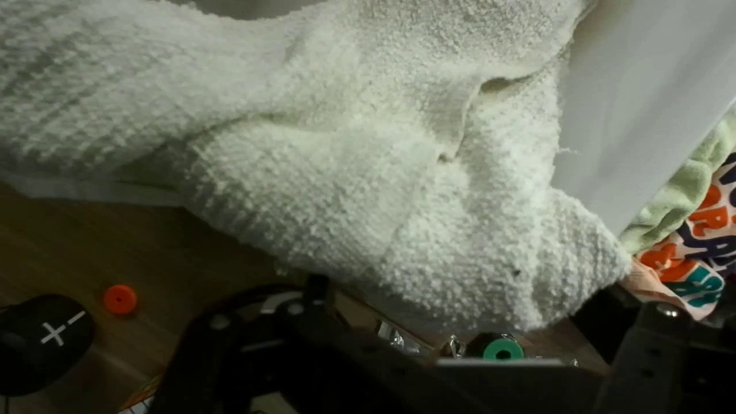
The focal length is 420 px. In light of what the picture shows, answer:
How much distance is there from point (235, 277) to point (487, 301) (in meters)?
0.450

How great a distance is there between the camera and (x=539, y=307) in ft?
0.403

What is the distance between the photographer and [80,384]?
55.5 centimetres

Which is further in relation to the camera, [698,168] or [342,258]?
[698,168]

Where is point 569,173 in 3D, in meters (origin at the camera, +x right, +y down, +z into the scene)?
(0.068, -0.012, 0.144)

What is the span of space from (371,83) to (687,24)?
0.350 ft

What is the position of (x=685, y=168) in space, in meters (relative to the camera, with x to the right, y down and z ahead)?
(0.299, -0.039, 0.400)

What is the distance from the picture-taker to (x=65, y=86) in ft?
0.367

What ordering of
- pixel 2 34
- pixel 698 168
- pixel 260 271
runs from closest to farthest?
pixel 2 34 < pixel 698 168 < pixel 260 271

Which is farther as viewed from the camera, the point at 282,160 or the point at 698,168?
the point at 698,168

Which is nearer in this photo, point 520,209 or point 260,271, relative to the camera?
point 520,209

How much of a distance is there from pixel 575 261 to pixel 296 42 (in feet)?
0.380

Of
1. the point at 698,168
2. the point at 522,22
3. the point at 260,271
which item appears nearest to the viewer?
the point at 522,22

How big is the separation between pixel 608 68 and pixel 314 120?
11.0 cm

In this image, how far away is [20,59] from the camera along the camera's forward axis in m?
0.111

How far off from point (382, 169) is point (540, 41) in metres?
0.098

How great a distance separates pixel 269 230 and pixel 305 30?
0.255ft

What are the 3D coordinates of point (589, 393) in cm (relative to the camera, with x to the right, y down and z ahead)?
(4.5, 3.7, 8.6)

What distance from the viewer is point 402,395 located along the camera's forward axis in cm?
7.6

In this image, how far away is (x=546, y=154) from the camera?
0.144 m

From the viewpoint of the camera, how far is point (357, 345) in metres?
0.093

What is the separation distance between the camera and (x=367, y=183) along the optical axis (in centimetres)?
12.2

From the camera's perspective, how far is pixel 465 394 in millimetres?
76
